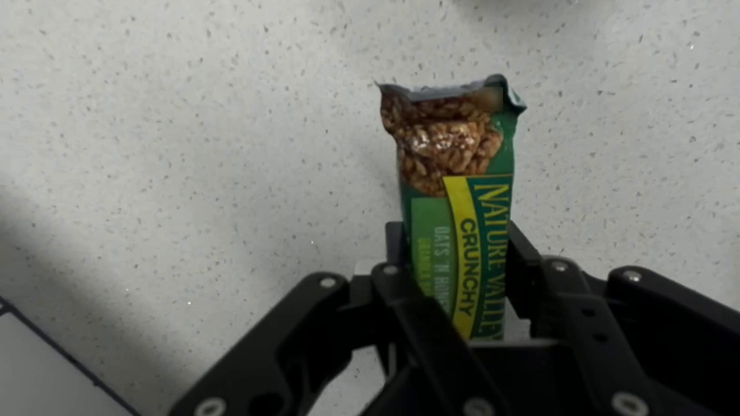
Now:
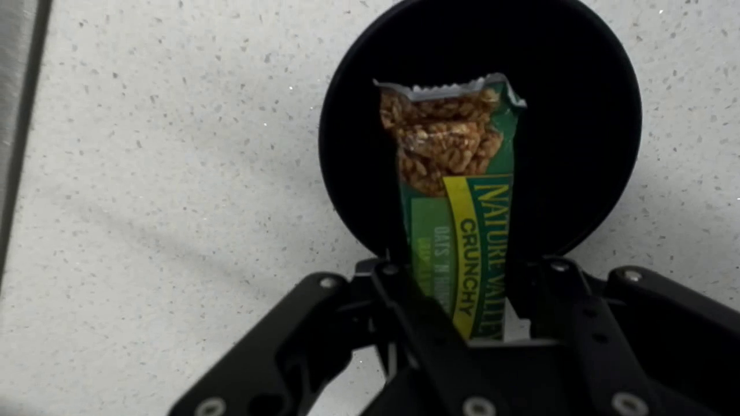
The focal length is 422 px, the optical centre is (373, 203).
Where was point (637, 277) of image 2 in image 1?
on the gripper
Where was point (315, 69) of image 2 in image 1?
out of view
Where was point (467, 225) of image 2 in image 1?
moved
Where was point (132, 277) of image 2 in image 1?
out of view
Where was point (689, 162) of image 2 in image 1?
out of view
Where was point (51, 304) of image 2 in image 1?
out of view
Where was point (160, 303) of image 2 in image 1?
out of view
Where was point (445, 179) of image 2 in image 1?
moved
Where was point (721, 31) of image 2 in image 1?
out of view
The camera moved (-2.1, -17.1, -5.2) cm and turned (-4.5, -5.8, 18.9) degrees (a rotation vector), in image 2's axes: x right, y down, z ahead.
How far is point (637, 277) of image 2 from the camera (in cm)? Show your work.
Same point in image 1: it moves with the camera, so can't triangulate
Depth ≈ 12.0 cm
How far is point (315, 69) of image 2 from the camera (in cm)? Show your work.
Same point in image 1: out of view, so can't triangulate
Depth ≈ 21.5 cm
